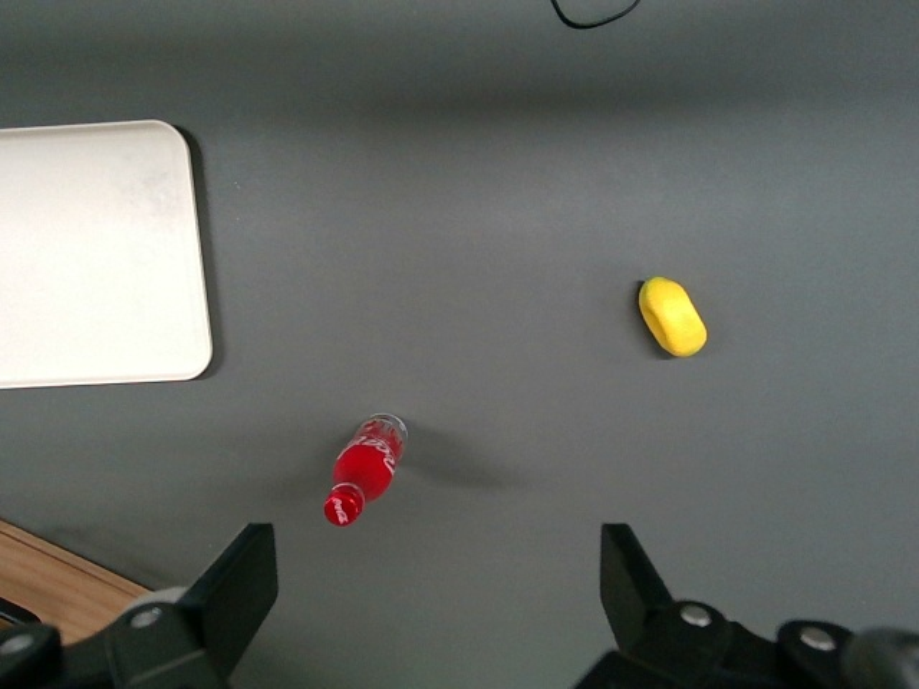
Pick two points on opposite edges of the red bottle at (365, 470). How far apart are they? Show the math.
Real span ≈ 4.9 cm
Endpoints: (342, 453), (387, 486)
Span in the image = √((387 - 342)² + (486 - 453)²) = 56 px
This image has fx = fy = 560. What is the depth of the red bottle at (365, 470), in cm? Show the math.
Distance = focal length · real span / span in the image = 560 · 4.9 / 56 = 49.0 cm
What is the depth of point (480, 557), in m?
0.627
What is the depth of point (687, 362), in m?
0.591
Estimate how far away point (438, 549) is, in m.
0.626
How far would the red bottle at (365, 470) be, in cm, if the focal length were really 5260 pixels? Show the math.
Distance = focal length · real span / span in the image = 5260 · 4.9 / 56 = 460.3 cm
